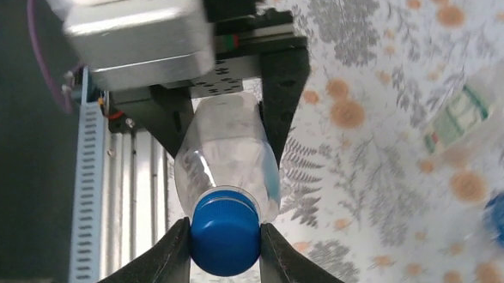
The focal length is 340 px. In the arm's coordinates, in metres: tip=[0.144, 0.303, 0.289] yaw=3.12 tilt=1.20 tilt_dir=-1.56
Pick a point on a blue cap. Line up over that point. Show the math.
Blue cap: pixel (226, 220)
Going straight down, the gripper lands at: (227, 228)
Offset right in the picture ≈ 0.002 m
Offset up in the picture ≈ -0.001 m
Picture right, in the arm's axes = (cos(yaw), sin(yaw)) = (cos(3.12), sin(3.12)) = (-1.000, 0.022)
Picture up, in the arm's axes = (-sin(yaw), cos(yaw)) = (-0.022, -1.000)
Move = offset right * picture right + offset up * picture up = 0.002 * (-1.000, 0.022) + (-0.001) * (-0.022, -1.000) = (-0.002, 0.001) m
Goal = tip + move = (0.144, 0.303) + (-0.002, 0.001) = (0.142, 0.304) m
Length of the move = sqrt((-0.002)^2 + 0.001^2) = 0.002 m
Lined up before moving (within 0.02 m)? 0.002 < 0.02, so yes
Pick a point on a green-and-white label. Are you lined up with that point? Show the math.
Green-and-white label: pixel (466, 110)
Going straight down, the gripper lands at: (227, 228)
Offset right in the picture ≈ 0.225 m
Offset up in the picture ≈ 0.154 m
Picture right, in the arm's axes = (cos(yaw), sin(yaw)) = (cos(3.12), sin(3.12)) = (-1.000, 0.022)
Picture up, in the arm's axes = (-sin(yaw), cos(yaw)) = (-0.022, -1.000)
Move = offset right * picture right + offset up * picture up = 0.225 * (-1.000, 0.022) + 0.154 * (-0.022, -1.000) = (-0.228, -0.149) m
Goal = tip + move = (0.144, 0.303) + (-0.228, -0.149) = (-0.084, 0.154) m
Length of the move = sqrt((-0.228)^2 + (-0.149)^2) = 0.272 m
Lined up (within 0.02 m)? 0.272 >= 0.02, so no
